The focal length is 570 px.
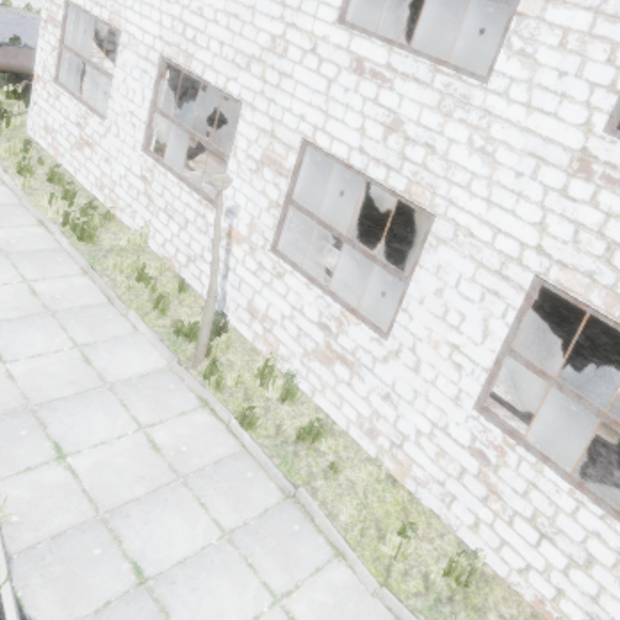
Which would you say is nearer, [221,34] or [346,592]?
[346,592]

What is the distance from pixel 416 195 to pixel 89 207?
28.4 ft

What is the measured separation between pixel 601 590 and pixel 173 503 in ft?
17.2

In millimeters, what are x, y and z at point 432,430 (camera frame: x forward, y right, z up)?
(8280, 1791, -1677)

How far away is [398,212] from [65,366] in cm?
1172

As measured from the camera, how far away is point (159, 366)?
383 inches

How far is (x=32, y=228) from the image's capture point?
488 inches

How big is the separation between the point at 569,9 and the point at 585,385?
862cm

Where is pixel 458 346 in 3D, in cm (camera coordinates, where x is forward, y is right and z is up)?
(768, 206, -48)

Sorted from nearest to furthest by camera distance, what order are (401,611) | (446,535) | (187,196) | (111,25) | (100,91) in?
(401,611) → (446,535) → (187,196) → (111,25) → (100,91)

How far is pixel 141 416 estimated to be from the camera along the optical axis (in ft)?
29.0

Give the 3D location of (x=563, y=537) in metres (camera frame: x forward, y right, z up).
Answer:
(7.08, 3.17, -2.78)

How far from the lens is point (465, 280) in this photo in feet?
24.3

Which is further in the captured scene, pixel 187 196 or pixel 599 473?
pixel 187 196

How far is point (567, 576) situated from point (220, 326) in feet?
21.9

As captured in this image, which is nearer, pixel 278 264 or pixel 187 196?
pixel 278 264

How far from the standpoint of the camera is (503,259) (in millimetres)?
6939

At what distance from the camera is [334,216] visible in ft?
54.3

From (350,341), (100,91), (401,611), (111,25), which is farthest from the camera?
(100,91)

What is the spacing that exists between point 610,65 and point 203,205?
7875 mm

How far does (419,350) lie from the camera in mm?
8181

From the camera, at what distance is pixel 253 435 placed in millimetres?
9011

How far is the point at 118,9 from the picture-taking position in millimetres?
12470
